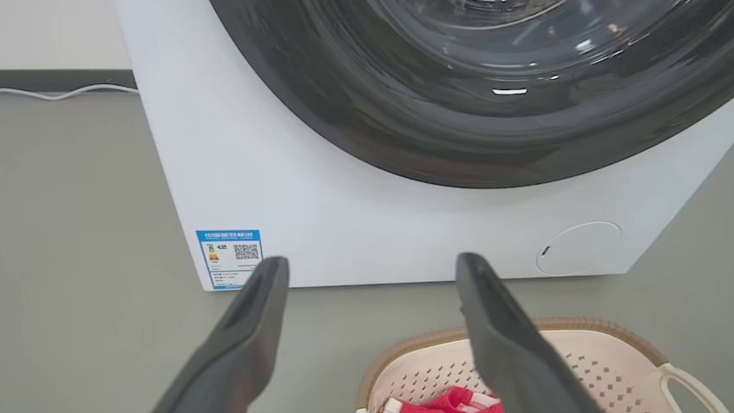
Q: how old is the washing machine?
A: Can't tell from the photo
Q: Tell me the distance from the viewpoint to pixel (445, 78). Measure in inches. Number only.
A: 13.0
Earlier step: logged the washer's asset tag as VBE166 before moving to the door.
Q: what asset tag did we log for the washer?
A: The washer's asset tag was logged as VBE166.
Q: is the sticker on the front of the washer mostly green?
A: No, it's blue and white
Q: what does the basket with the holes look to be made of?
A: Plastic, by the look of it
